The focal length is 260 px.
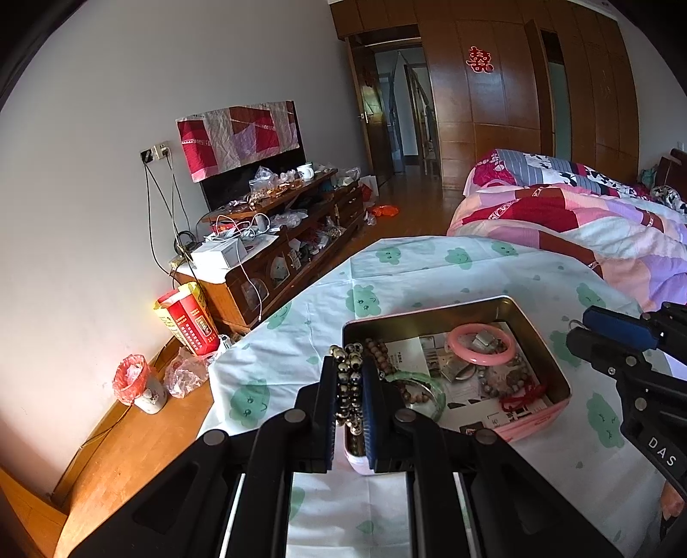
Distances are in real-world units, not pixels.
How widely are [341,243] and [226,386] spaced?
65.16 inches

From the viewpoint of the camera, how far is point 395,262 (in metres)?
0.433

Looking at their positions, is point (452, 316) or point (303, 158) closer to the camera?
point (452, 316)

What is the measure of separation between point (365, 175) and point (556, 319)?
3050 millimetres

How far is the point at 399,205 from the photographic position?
257.6cm

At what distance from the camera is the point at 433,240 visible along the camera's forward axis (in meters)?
0.476

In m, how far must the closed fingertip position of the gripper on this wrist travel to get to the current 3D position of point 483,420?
0.167

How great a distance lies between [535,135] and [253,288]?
10.073 feet

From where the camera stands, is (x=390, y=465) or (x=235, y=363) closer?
(x=390, y=465)

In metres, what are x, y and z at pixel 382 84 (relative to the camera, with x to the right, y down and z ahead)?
(0.589, -3.427, 3.253)

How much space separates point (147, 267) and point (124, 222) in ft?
0.884

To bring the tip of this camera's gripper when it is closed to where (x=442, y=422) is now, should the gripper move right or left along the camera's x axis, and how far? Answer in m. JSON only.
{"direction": "right", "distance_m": 0.089}

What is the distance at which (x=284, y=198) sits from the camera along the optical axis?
49.15 inches

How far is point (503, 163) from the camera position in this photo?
3.528ft

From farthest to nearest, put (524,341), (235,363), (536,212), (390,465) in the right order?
(536,212), (235,363), (524,341), (390,465)

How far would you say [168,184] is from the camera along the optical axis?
3.480 ft

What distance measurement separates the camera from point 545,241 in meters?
0.472

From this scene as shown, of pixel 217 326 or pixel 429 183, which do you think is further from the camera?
pixel 429 183

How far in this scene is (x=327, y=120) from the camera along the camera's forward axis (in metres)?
2.115

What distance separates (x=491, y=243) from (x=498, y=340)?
10.08 inches

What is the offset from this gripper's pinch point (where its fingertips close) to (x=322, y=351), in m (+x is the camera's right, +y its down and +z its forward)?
(-0.028, 0.032, 0.178)

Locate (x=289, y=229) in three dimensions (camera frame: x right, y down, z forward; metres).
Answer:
(-0.300, -0.349, 1.353)

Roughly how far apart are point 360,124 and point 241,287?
265.2 cm

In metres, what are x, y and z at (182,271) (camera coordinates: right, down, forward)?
(-0.822, -0.121, 1.143)

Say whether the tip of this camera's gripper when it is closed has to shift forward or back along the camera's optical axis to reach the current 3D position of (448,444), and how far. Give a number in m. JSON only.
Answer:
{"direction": "back", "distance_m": 0.064}

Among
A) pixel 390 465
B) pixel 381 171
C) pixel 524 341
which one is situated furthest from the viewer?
pixel 381 171

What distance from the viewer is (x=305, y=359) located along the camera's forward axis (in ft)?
0.984
